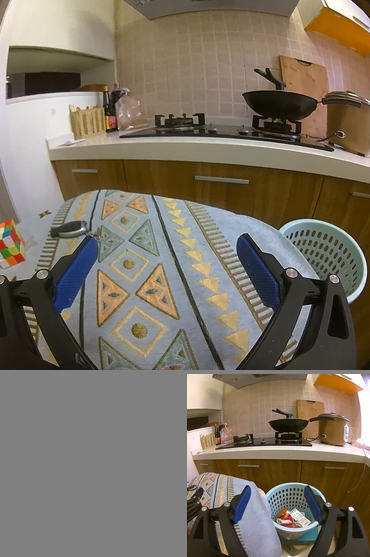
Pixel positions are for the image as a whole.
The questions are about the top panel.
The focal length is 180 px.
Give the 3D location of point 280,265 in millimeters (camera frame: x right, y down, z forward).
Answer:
(50, 40, 73)

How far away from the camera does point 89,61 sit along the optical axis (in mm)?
783

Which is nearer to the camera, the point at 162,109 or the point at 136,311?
the point at 136,311

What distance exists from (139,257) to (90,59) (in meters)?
1.16

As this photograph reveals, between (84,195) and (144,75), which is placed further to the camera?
(144,75)

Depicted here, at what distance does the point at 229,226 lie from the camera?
29.3 cm

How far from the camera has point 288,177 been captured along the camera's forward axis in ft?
1.31

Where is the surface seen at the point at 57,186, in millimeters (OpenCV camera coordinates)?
(-575, 7, 637)

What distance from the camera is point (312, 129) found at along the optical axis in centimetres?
72.6

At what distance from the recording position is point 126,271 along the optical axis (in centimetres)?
20.2

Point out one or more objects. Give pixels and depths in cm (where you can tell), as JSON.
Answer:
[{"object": "patterned tablecloth", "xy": [144, 270], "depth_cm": 20.8}, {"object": "car key", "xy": [71, 229], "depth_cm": 24.9}, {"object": "colour cube", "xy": [7, 243]}]

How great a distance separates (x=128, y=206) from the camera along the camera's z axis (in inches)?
13.42

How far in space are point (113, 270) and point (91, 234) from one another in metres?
0.09

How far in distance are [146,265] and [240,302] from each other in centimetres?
13.4

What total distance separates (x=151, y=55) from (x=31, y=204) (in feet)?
3.39

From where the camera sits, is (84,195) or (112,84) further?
(112,84)

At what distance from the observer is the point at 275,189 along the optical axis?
42.3 centimetres

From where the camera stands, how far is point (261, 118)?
62.9cm
